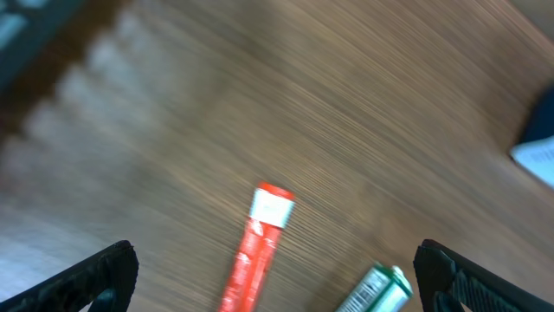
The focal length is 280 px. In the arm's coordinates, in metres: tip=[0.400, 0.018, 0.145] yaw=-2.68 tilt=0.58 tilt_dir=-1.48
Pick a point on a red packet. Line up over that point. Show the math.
Red packet: pixel (272, 203)
Going straight down, the gripper lands at: (235, 208)
Error right in the image ≈ 0.031 m
Error up in the image ≈ 0.005 m
Image right, in the arm's axes = (cos(yaw), sin(yaw)) = (cos(-2.68), sin(-2.68)) = (-0.895, -0.445)
Image up, in the arm's axes = (-sin(yaw), cos(yaw)) = (0.445, -0.895)
Move = error right × image right + error up × image up = 0.031 × (-0.895, -0.445) + 0.005 × (0.445, -0.895) = (-0.026, -0.018) m
New position = tip + move = (0.400, 0.018) + (-0.026, -0.018) = (0.374, 0.000) m
Length of the move = √((-0.026)² + (-0.018)²) = 0.032 m
Lined up already (within 0.02 m)? 0.032 ≥ 0.02, so no
